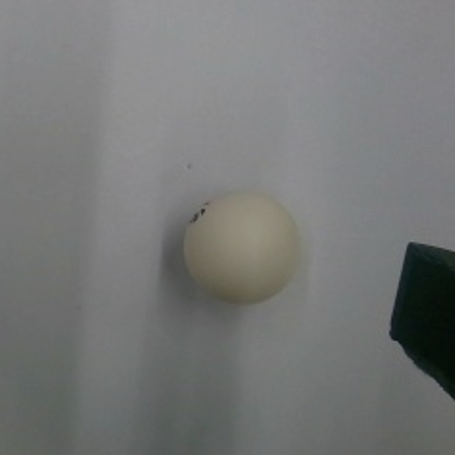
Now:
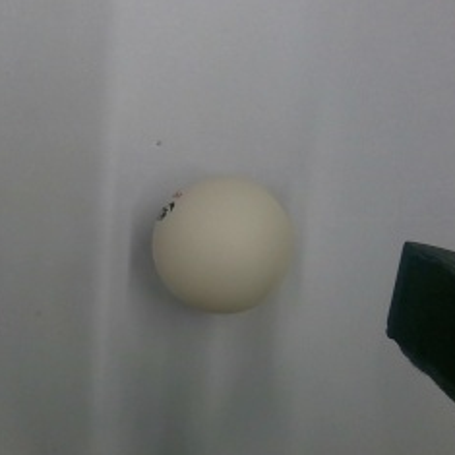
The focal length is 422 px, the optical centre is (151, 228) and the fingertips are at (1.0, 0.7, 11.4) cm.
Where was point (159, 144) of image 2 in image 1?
[190, 167]
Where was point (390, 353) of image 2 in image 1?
[393, 354]
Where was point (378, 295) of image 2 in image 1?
[377, 302]
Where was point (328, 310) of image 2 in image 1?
[332, 314]
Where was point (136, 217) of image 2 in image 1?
[168, 226]
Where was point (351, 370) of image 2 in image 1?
[353, 371]
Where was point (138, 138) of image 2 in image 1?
[171, 162]
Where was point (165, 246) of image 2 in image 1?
[195, 243]
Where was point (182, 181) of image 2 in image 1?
[210, 195]
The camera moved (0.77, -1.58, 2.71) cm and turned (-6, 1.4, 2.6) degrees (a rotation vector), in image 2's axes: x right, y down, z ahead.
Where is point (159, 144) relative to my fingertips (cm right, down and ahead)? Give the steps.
Same point in image 1: (190, 167)
Lens distortion: small
With the camera's turn undone = (190, 167) rotated by (6, -1.4, -2.6) degrees = (176, 120)
Parallax in y = 120 - 144 = -24 px
Pixels from centre = 120 - 228 = -108 px
Depth = (focal length * move down - pixels from centre * move ahead) / parallax = (422 * (-1.58) - (-108) * 2.71) / (-24) = (-666.76 - (-292.68)) / (-24) = -374.08 / (-24) = 15.6 cm
Right of the camera = (x - centre x) * depth / focal length = (159 - 151) * 15.6 / 422 = 0.3 cm
Down from the camera = (y - centre y) * depth / focal length = (144 - 228) * 15.6 / 422 = -3.1 cm
Offset = (right, down, depth) - fingertips = (0.3, -3.1, 15.6) - (1.0, 0.7, 11.4) = (-0.7, -3.8, 4.2) cm
Is that point where the fingertips would close? no
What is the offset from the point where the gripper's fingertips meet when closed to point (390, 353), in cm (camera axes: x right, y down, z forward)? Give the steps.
Same point in image 1: (393, 354)
Lens distortion: small
With the camera's turn undone = (393, 354) rotated by (6, -1.4, -2.6) degrees = (378, 295)
Parallax in y = 295 - 353 = -58 px
Pixels from centre = 295 - 228 = 67 px
Depth = (focal length * move down - pixels from centre * move ahead) / parallax = (422 * (-1.58) - 67 * 2.71) / (-58) = (-666.76 - 181.57) / (-58) = -848.33 / (-58) = 14.6 cm
Right of the camera: about 8.4 cm
Down from the camera: about 4.4 cm
Offset = (right, down, depth) - fingertips = (8.4, 4.4, 14.6) - (1.0, 0.7, 11.4) = (7.4, 3.7, 3.2) cm
Is that point where the fingertips would close? no
